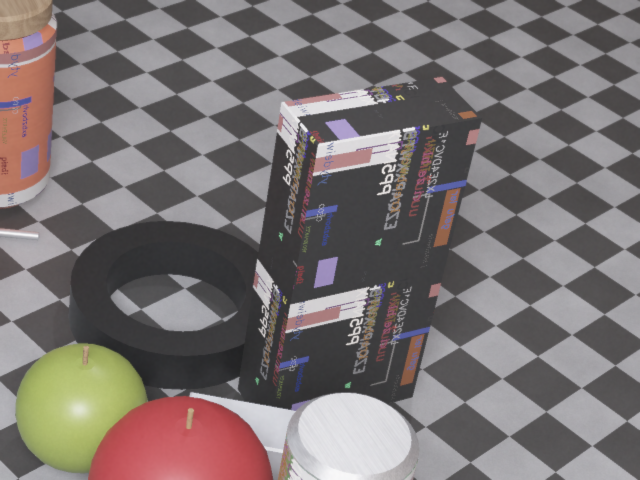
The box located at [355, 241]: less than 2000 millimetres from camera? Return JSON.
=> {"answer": true}
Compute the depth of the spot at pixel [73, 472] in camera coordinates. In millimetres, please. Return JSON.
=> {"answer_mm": 723}
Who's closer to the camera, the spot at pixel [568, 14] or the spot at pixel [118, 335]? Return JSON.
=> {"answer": "spot at pixel [118, 335]"}
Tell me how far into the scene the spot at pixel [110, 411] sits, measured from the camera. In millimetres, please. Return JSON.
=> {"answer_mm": 707}
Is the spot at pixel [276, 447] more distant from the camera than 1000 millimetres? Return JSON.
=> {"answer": false}
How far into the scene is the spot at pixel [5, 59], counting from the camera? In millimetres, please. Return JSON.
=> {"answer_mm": 825}
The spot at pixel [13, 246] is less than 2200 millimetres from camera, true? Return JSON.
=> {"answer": true}
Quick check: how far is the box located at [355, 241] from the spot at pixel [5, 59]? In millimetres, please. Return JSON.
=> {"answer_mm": 238}
